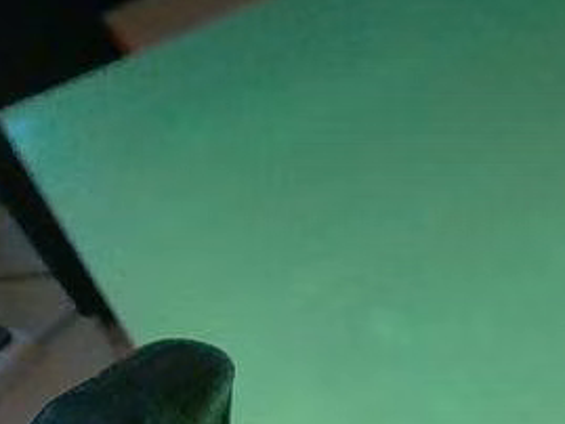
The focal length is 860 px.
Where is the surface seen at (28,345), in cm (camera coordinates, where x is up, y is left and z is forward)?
(-18.1, 33.1, 118.8)

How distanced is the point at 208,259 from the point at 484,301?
0.154m

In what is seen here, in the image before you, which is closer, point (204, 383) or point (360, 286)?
point (204, 383)

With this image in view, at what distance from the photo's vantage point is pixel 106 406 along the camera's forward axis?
0.079m

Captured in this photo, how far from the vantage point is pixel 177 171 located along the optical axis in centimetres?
54.0

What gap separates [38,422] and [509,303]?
13.26 inches

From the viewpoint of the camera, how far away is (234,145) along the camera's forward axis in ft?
1.801

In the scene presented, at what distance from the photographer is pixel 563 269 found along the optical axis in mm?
396

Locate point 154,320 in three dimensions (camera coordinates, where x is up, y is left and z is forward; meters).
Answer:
(-0.056, 0.063, 0.442)

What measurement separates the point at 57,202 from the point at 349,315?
21.8 cm

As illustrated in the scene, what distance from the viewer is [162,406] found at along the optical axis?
81mm

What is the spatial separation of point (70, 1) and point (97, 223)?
1.764 feet

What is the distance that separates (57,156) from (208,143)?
3.98 inches

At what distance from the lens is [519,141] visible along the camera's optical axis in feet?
1.581

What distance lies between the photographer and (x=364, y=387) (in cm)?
37.3

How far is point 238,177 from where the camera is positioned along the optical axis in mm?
522

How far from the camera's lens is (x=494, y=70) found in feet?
1.794

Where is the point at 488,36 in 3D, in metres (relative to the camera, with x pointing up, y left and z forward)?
(0.119, -0.141, 0.582)

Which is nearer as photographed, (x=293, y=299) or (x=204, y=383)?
(x=204, y=383)

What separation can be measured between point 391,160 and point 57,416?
431 mm
